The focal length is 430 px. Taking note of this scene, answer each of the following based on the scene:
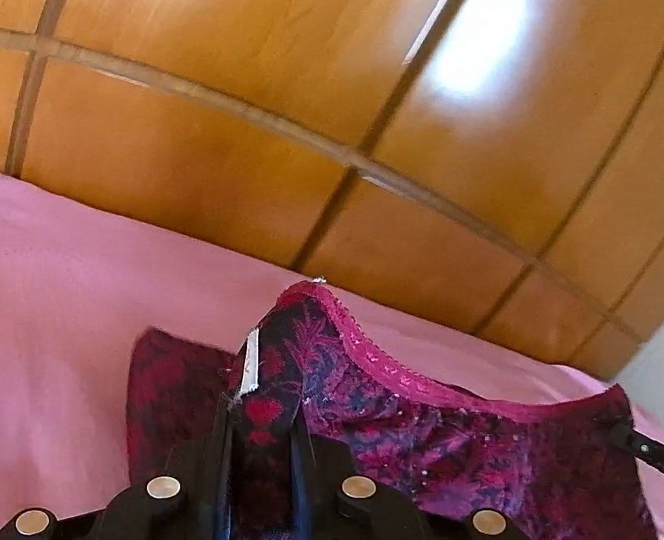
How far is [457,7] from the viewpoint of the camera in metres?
0.396

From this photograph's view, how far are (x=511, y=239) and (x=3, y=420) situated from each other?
653 millimetres

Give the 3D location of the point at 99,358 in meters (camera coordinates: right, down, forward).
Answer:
(-0.147, 0.056, 0.236)

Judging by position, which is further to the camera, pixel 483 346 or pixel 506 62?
pixel 483 346

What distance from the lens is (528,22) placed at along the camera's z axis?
0.419 metres

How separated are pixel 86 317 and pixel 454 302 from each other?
54.6cm

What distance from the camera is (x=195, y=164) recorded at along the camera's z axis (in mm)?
421

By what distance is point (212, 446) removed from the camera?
0.285 ft

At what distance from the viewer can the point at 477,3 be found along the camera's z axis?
397mm

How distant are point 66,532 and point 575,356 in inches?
41.91

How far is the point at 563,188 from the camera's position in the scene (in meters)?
0.586

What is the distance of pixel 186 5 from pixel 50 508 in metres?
0.406

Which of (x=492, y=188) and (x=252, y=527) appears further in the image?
(x=492, y=188)

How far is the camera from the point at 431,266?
0.602 meters

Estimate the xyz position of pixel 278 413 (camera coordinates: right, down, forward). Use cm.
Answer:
(-1.3, 3.8, 10.6)

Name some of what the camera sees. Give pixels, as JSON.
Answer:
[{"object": "white label", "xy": [248, 369]}]

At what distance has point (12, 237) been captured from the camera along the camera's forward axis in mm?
271

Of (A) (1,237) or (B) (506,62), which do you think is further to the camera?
(B) (506,62)
